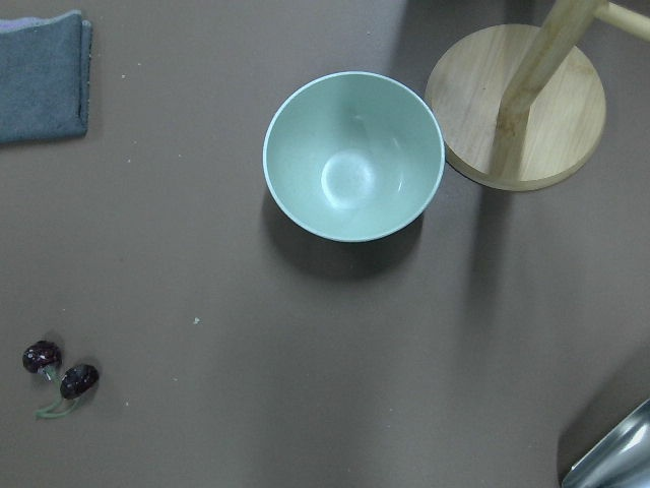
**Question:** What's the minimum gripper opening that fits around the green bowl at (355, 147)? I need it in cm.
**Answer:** 13.2

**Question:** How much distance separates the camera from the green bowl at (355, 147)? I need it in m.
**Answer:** 0.394

